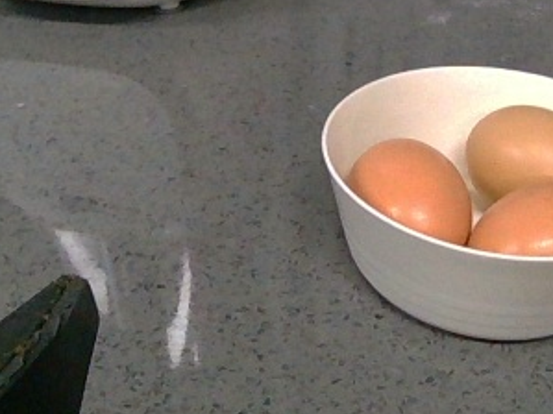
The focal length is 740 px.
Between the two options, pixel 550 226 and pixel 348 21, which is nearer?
pixel 550 226

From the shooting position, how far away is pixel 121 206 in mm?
300

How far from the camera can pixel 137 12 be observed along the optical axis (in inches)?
18.44

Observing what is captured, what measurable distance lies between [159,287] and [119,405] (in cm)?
5.0

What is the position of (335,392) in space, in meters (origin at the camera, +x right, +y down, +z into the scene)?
(0.018, 0.055, 0.223)

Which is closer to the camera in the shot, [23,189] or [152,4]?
[23,189]

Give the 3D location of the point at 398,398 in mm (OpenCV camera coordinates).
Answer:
(36, 56, 221)

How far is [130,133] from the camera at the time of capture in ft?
1.136

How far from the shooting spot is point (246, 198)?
0.303 metres

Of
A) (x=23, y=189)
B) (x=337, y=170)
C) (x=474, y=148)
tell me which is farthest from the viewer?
(x=23, y=189)

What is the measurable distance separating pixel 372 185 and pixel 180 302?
0.076 m

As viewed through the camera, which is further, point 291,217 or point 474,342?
point 291,217

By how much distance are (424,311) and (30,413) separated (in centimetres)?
16.4

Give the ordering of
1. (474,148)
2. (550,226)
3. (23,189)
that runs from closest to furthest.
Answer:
(550,226)
(474,148)
(23,189)

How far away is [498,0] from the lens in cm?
48.6

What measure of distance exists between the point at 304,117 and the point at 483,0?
8.12 inches

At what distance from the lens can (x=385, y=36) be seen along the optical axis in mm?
437

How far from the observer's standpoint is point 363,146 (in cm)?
27.3

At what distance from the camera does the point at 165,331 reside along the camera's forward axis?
245 mm

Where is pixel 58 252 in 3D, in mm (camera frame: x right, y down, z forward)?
(-80, 16, 278)

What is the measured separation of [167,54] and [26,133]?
0.102 m

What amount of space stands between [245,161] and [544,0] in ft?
0.931

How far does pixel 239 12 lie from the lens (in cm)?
46.8
